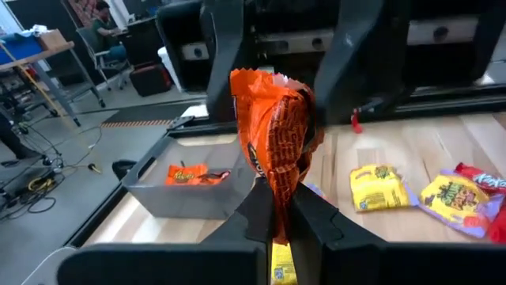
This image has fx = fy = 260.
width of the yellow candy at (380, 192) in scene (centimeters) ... 6.9
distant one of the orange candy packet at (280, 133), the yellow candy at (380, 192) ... yellow candy
